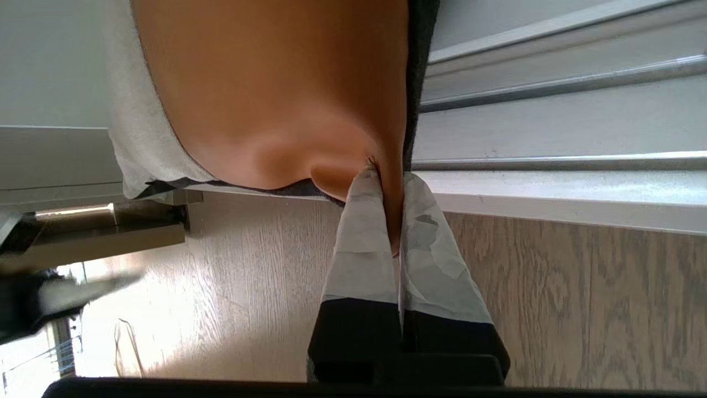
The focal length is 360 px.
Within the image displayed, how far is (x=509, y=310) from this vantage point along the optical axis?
30.8 cm

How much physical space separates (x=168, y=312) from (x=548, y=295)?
96.6cm

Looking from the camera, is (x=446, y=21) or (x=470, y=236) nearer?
(x=446, y=21)

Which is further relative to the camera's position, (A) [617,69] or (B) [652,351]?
(B) [652,351]

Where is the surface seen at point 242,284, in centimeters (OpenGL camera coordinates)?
(-20.4, -15.3, -64.3)

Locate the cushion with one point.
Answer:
(265,82)

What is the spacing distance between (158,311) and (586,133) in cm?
113.3

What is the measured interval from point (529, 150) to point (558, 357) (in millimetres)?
179

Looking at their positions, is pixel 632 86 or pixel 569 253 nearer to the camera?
pixel 632 86

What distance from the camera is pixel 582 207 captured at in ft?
0.674

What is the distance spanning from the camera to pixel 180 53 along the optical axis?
20.4 centimetres

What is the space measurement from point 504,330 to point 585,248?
10.2 cm

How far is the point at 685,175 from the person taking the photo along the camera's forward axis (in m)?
0.172

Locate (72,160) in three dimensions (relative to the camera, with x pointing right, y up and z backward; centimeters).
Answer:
(-44.7, 6.2, -55.5)

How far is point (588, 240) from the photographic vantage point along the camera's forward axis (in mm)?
260

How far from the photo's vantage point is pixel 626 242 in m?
0.245

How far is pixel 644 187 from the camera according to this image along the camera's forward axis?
0.183 metres

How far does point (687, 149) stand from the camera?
0.559 feet
